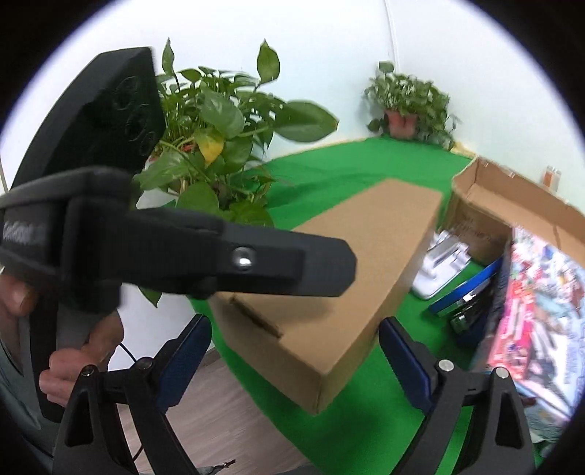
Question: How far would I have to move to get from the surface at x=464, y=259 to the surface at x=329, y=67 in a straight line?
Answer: About 905 millimetres

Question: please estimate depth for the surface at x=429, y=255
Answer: About 233 millimetres

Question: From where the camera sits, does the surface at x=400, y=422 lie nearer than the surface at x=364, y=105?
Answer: Yes

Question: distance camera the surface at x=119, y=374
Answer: About 53 millimetres

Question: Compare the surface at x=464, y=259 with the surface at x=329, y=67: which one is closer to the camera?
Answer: The surface at x=464, y=259

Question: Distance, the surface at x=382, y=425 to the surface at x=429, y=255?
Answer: About 194 millimetres

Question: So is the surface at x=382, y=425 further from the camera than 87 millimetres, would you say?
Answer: Yes

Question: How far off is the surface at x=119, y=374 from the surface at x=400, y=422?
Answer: About 172 millimetres

